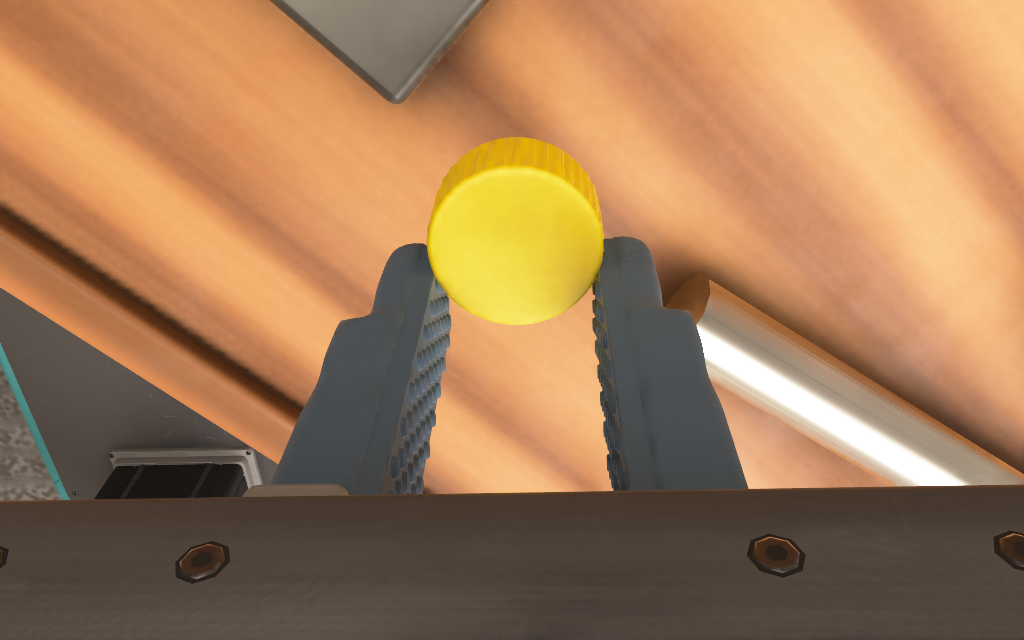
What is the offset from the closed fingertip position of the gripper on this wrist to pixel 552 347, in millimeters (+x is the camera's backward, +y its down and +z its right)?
(-56, 15, 9)

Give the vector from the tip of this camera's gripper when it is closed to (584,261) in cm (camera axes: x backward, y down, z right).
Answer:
(1.9, -0.3, 1.1)

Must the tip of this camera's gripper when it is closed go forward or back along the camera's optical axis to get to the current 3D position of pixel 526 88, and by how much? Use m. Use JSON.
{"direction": "forward", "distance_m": 0.020}

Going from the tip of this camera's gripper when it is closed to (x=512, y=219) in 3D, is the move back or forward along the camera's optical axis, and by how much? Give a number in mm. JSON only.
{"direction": "back", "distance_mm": 23}

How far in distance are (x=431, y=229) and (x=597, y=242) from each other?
0.097ft

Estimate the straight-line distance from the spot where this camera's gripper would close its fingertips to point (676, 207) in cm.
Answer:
5.5

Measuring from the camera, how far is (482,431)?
0.235 metres

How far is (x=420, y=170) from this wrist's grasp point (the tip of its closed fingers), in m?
0.049

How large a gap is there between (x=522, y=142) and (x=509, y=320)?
0.108 ft

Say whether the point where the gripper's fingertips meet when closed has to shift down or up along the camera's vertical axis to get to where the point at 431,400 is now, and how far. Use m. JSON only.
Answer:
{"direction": "down", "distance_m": 0.021}

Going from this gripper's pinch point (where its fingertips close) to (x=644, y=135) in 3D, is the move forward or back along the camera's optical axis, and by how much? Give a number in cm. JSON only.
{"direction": "forward", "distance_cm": 2.5}

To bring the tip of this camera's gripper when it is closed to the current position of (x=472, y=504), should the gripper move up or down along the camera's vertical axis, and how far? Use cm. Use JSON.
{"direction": "down", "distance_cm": 2.5}

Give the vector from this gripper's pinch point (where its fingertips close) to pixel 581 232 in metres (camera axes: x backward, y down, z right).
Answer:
(0.022, -0.008, 0.010)

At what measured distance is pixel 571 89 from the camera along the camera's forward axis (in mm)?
184

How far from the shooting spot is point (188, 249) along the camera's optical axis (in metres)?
0.208

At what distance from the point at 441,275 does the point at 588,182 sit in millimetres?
32

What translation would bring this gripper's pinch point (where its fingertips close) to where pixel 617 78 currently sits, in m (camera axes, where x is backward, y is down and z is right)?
(-0.019, -0.047, 0.022)

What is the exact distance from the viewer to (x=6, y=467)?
1.387 m

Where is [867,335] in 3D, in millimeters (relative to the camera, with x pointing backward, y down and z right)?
(-215, 4, 95)

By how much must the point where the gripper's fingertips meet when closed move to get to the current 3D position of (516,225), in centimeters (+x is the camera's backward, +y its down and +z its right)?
(2.2, -0.9, -0.1)
